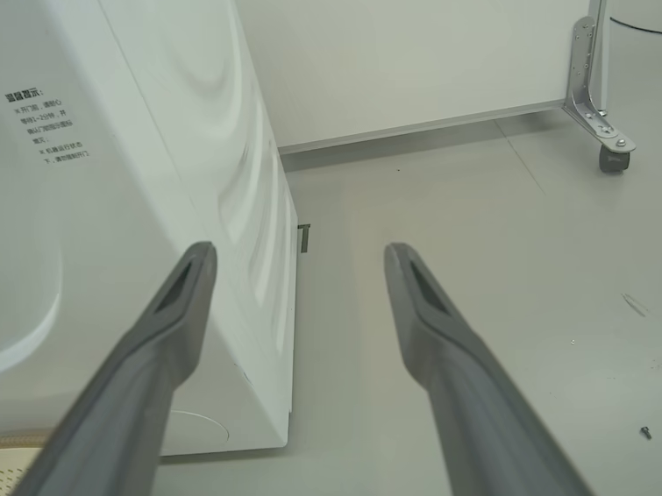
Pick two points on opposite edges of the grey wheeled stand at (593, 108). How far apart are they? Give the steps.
Real span ≈ 24.3 cm
Edge pixels: (571, 40), (614, 172)
Span in pixels = √((614 - 571)² + (172 - 40)²) = 139 px
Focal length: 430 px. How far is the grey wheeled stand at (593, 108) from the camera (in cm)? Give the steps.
Depth = focal length × real span / span in pixels = 430 × 24.3 / 139 = 75.2 cm
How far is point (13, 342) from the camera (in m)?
0.381
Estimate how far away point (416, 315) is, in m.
0.083
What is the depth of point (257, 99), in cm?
60.4
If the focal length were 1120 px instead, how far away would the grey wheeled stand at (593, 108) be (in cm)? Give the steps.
Depth = focal length × real span / span in pixels = 1120 × 24.3 / 139 = 195.8 cm
